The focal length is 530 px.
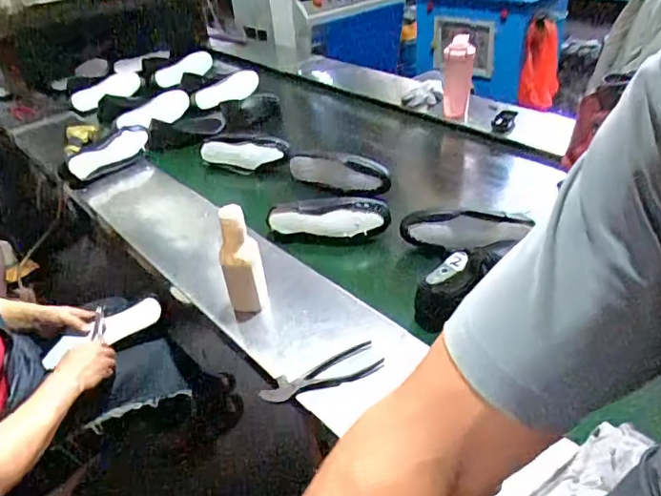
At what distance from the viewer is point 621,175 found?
0.828 ft

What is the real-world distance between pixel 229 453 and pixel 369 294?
50.4cm

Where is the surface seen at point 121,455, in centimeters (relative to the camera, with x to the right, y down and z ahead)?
(-43.5, 43.2, 111.5)

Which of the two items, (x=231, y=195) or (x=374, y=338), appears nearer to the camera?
(x=374, y=338)

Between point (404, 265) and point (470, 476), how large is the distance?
2.845 ft

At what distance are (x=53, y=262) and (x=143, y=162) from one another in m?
0.892

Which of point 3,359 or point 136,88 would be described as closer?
point 3,359

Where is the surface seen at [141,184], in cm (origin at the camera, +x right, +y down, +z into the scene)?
(-52.2, -17.5, 147.8)

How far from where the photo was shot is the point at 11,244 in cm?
199.4

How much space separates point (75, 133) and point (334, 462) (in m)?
1.551

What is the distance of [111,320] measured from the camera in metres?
1.141

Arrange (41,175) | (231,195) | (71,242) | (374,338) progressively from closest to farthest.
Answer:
(374,338)
(231,195)
(41,175)
(71,242)

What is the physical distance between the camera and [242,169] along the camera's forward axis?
1.514 meters

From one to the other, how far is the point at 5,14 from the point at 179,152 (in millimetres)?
925

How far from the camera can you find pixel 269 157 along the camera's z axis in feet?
4.948

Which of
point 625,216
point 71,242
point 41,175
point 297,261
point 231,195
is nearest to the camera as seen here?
point 625,216

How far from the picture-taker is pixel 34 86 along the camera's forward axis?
6.828ft

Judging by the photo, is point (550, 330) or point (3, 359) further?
point (3, 359)

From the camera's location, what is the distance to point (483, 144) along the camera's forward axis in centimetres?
161.4

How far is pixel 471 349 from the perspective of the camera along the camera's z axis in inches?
10.92

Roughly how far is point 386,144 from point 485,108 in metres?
0.373

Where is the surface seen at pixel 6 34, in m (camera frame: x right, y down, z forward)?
(-1.175, -0.772, 1.938)

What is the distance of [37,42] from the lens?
2.117 metres
